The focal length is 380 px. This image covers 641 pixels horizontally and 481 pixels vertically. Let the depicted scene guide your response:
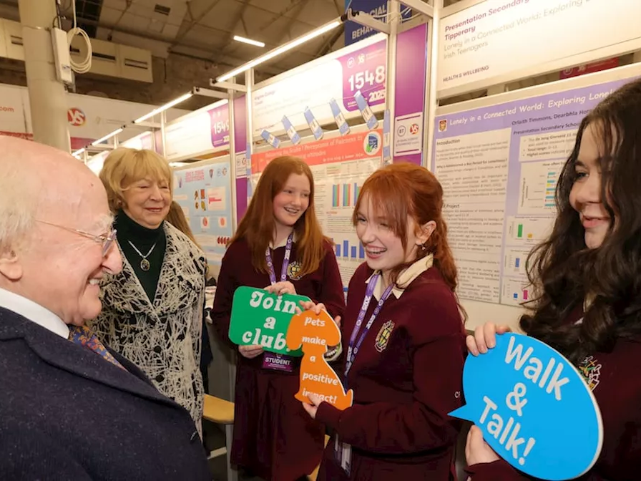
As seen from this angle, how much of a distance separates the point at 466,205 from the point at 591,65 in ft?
2.72

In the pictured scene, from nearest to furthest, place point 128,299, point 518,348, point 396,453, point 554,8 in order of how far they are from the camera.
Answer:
point 518,348, point 396,453, point 128,299, point 554,8

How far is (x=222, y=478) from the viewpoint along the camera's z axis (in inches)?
100

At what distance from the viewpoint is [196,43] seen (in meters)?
9.25

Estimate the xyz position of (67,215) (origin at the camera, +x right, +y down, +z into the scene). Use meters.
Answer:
(-0.52, -0.05, 0.73)

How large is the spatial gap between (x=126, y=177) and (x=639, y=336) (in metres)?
1.77

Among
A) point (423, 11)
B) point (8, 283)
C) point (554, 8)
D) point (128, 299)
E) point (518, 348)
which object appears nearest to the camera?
point (8, 283)

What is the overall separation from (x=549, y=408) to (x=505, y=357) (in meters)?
0.12

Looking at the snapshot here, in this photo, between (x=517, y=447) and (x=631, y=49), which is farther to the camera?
(x=631, y=49)

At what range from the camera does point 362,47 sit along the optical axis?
2.62 meters

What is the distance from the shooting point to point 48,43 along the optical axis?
12.4 ft

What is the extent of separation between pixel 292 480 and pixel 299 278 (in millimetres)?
982

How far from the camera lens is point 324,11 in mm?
7828

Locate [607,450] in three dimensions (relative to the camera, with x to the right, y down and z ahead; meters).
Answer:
(0.49, 0.36, 0.70)

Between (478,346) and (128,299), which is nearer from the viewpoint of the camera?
(478,346)

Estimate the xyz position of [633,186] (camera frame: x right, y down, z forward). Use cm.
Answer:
(55, -10, 72)

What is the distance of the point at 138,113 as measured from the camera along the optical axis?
7853 mm

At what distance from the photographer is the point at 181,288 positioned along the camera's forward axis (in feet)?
5.33

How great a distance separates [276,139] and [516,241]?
212cm

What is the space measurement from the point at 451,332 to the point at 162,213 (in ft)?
4.22

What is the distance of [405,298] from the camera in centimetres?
118

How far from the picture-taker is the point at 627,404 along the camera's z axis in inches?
26.5

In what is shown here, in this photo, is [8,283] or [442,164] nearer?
[8,283]
